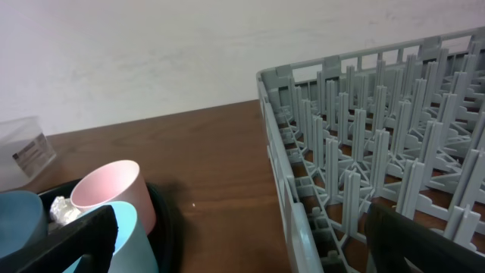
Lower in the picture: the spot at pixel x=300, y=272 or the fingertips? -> the spot at pixel x=300, y=272
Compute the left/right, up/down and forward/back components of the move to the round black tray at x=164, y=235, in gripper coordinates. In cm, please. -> 9.1 left; 15.8 down; 14.3 forward
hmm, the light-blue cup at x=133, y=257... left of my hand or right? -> left
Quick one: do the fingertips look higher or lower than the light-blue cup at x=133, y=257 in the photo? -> higher
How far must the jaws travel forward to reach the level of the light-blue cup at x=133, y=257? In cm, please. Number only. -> 7.4
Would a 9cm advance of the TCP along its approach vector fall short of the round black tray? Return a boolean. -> true
